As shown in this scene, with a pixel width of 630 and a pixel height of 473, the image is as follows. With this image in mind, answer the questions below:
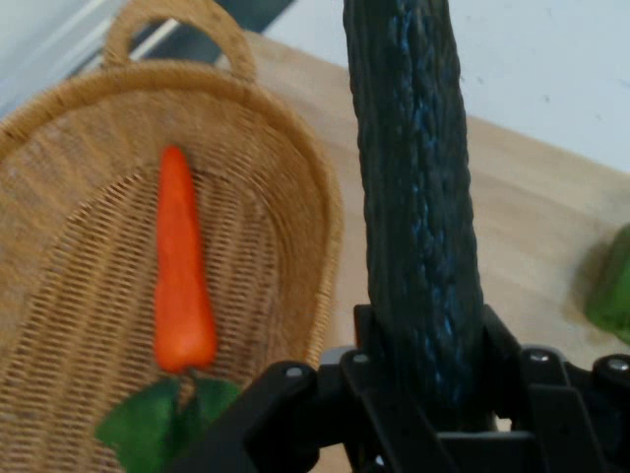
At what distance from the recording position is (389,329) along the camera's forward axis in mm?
156

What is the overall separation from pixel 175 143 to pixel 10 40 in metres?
0.226

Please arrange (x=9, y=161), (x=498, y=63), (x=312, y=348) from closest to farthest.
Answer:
1. (x=312, y=348)
2. (x=9, y=161)
3. (x=498, y=63)

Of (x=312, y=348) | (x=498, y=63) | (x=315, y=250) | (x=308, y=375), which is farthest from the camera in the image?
(x=498, y=63)

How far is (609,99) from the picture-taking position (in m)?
0.481

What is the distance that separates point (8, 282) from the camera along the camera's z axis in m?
0.422

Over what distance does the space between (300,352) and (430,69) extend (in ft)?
0.741

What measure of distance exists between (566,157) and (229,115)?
0.827 feet

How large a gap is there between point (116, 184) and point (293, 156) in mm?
149

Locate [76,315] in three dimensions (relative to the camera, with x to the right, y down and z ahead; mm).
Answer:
(-167, 56, 420)

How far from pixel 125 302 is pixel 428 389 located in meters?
0.317

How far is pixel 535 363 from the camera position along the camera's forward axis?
13.2cm

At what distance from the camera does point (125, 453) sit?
13.23 inches

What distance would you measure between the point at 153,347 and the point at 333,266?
0.147 meters

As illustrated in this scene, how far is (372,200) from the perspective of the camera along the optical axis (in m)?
0.161

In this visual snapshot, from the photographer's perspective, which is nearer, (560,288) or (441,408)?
(441,408)

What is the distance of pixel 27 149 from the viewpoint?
1.390 ft

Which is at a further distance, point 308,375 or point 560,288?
point 560,288

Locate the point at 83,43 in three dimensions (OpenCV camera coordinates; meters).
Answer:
(-0.219, -0.181, 0.567)

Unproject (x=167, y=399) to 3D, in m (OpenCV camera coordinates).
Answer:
(-0.088, 0.098, 0.357)

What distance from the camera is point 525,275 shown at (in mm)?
414

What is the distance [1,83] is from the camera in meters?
0.544

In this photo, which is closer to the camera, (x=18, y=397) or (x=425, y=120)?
(x=425, y=120)
